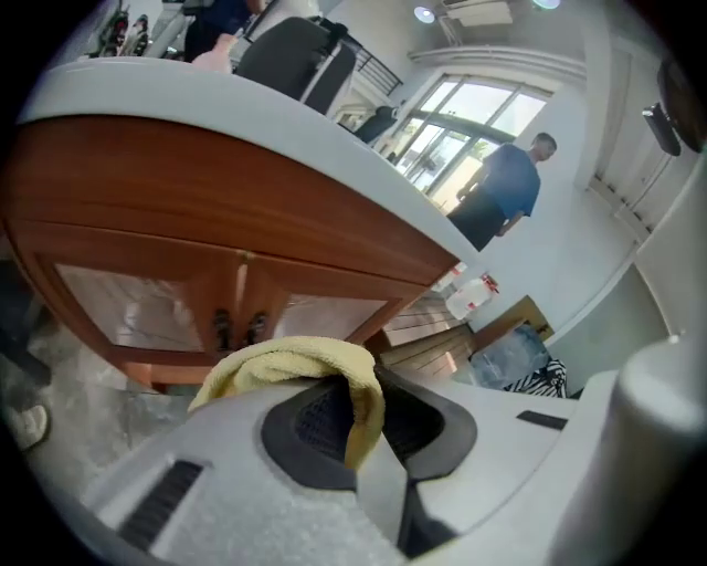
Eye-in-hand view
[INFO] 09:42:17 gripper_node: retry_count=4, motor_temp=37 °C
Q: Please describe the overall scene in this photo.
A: The photo shows a bright indoor room viewed through a wide-angle lens, with a light-topped wooden cabinet in front of a grey and black device that has a cloth draped over it. A person stands near tall windows in the background, and part of another person is visible beyond the countertop. Several items, including a cardboard box, rest on the right-hand side of the room.
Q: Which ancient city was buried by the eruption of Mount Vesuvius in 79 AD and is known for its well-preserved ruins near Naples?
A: Pompeii.
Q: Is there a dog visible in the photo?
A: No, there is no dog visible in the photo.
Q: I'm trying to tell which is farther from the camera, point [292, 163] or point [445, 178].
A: Point [445, 178].
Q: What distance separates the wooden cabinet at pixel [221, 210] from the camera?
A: 7.8 cm.
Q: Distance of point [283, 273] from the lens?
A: 14.1 cm.
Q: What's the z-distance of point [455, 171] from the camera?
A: 259.8 cm.
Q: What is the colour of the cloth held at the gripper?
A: Pale yellow.
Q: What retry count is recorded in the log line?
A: The recorded retry count is 4.
